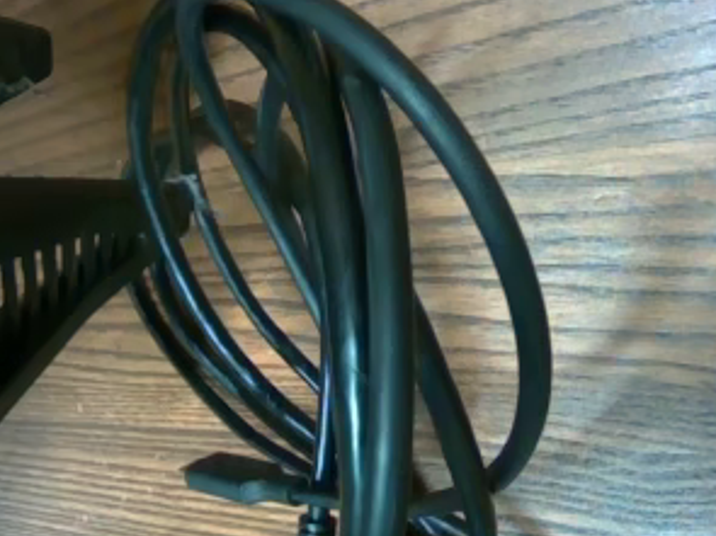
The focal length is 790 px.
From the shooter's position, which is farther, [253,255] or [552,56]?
[253,255]

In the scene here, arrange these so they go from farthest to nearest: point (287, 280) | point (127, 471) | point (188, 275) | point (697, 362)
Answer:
point (127, 471)
point (287, 280)
point (188, 275)
point (697, 362)

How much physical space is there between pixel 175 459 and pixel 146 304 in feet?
0.173

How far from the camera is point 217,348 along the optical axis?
20.9cm

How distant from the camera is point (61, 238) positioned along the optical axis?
0.166 meters

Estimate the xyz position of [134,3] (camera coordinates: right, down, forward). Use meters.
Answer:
(-0.065, -0.077, 0.236)

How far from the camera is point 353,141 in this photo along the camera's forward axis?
93 millimetres

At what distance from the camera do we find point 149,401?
0.257 meters

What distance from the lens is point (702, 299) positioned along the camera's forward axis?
175 millimetres

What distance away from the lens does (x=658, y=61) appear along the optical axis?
0.566ft

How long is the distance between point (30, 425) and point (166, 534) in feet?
0.223

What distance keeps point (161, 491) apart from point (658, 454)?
0.161 metres

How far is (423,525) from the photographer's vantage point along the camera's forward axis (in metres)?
0.199

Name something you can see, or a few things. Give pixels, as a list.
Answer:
- small plug [241,481]
- strands [358,304]

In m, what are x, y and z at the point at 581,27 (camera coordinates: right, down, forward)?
(0.050, -0.054, 0.179)

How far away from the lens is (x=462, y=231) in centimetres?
19.9

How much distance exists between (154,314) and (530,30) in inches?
5.46

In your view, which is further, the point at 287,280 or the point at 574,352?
the point at 287,280
